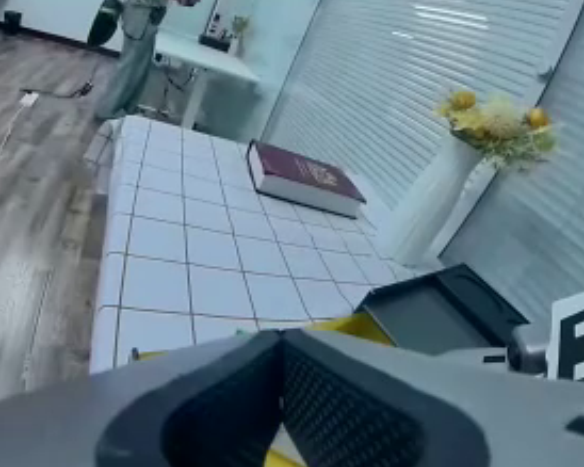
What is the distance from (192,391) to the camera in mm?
69

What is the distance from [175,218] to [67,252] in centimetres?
105.1

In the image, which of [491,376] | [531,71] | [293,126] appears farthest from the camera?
[293,126]

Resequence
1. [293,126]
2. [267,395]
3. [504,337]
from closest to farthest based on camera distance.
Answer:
[267,395], [504,337], [293,126]

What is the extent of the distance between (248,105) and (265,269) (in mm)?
1616

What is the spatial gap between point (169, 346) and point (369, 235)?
43.6 cm

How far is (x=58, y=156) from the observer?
1.530 meters

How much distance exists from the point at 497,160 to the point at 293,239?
34.2cm

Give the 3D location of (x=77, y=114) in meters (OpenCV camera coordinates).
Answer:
(-1.580, -0.834, 1.969)

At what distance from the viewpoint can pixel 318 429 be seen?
3.54 inches

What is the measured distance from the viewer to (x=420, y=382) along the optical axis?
0.243ft

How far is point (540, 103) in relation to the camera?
510 mm

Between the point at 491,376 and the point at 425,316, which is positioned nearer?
the point at 491,376

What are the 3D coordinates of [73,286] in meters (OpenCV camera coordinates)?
(-0.788, 0.219, 1.045)

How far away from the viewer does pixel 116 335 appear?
24.7cm

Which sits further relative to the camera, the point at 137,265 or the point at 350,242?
the point at 350,242

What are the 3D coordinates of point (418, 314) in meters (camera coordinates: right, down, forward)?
(0.142, 0.094, 0.356)

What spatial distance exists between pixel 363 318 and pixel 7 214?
1.498m

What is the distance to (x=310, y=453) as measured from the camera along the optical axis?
3.70 inches

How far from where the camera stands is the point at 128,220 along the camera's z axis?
356mm

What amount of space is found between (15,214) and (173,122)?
1518 millimetres

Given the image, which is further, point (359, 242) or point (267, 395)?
point (359, 242)

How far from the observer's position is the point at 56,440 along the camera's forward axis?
4.6 cm
